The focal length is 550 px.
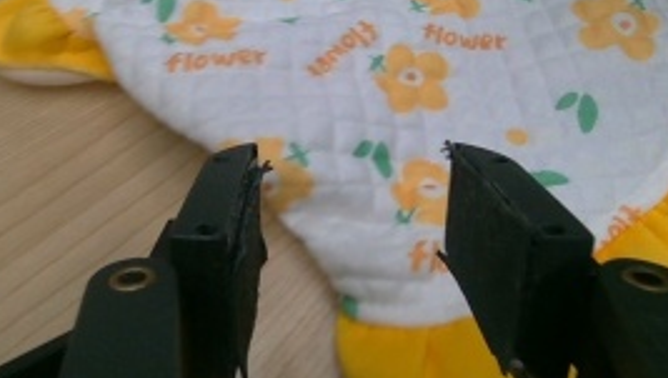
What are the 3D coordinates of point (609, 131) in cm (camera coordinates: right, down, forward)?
(8.7, -1.9, 17.8)

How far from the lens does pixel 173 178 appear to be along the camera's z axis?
0.577 ft

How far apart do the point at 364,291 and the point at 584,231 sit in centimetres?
8.5

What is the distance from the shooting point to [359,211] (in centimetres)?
15.8

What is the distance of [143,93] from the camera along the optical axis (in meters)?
0.170

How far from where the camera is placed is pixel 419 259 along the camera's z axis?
0.151m

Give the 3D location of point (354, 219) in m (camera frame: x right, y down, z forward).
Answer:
(0.005, 0.008, 0.158)

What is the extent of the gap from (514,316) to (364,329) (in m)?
0.076

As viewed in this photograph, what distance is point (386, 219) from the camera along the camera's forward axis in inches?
6.22

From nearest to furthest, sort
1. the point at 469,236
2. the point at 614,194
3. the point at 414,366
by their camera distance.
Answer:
the point at 469,236 < the point at 414,366 < the point at 614,194

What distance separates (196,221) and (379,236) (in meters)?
0.086

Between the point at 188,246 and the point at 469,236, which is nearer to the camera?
the point at 188,246

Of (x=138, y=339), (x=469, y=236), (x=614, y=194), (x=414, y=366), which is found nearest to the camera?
(x=138, y=339)

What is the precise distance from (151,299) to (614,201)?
5.78 inches

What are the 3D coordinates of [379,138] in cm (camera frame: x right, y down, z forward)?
(1.4, -1.5, 16.8)

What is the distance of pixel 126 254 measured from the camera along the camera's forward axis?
0.161 meters

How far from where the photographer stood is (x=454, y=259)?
0.106m

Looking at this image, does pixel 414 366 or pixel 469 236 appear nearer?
pixel 469 236

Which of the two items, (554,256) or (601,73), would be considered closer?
(554,256)

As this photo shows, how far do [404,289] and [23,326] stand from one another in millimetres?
107

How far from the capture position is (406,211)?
15.9 cm

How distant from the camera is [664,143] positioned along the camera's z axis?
6.89 inches

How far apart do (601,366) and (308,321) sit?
92mm
